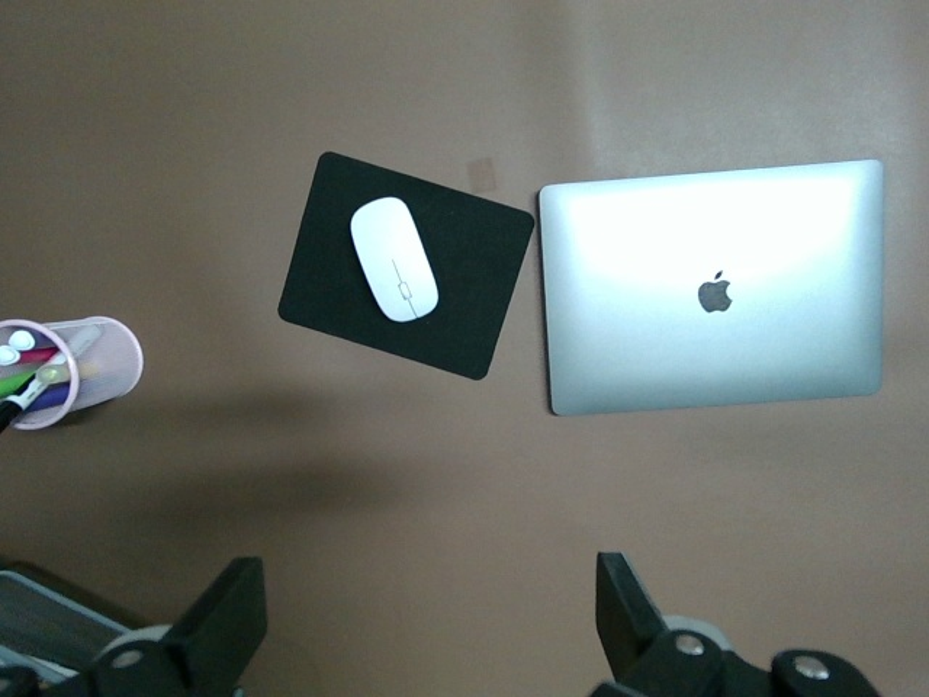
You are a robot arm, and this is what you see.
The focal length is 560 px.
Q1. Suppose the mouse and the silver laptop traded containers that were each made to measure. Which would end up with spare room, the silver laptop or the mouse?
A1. the mouse

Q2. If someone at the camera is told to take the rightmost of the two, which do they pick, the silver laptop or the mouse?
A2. the silver laptop

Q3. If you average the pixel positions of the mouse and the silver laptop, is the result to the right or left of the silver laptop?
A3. left

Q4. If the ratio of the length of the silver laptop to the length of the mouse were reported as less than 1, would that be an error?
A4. yes

